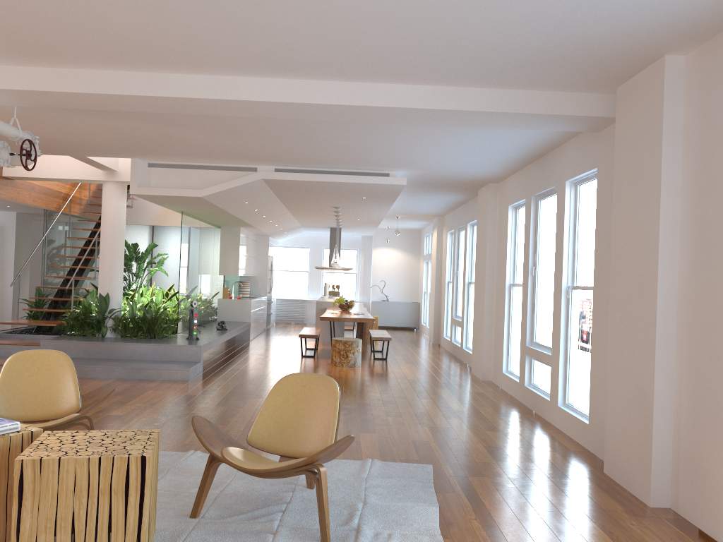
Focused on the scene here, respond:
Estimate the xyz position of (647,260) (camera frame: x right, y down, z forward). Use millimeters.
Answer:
(1830, -66, 4012)

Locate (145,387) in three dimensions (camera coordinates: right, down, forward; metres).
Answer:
(-2.45, 1.33, 7.11)

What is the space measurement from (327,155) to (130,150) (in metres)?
2.29

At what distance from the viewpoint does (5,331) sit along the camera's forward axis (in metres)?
9.05

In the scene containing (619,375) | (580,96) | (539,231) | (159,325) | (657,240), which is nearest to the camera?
(657,240)

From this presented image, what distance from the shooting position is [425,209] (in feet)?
39.8

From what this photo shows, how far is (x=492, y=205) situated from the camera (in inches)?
339

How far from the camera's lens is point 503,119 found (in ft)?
16.1

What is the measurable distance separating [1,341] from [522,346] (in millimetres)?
6759

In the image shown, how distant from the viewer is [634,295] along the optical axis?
4169 millimetres

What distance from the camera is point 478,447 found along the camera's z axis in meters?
5.08

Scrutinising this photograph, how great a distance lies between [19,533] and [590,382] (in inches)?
164

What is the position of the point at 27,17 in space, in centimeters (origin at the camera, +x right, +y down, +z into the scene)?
(-197, -149, 369)

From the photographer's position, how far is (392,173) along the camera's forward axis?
795 cm

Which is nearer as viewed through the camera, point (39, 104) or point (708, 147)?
point (708, 147)

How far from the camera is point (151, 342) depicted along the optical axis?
8.35 m

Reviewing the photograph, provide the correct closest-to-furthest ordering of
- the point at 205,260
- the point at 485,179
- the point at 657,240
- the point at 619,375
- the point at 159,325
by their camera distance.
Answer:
the point at 657,240
the point at 619,375
the point at 485,179
the point at 159,325
the point at 205,260

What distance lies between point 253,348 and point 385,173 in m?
4.69

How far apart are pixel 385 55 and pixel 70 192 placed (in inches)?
340

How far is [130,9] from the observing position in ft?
11.5

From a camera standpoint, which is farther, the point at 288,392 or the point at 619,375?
the point at 619,375

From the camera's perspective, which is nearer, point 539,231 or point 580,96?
point 580,96

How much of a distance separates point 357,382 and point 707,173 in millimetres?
5286
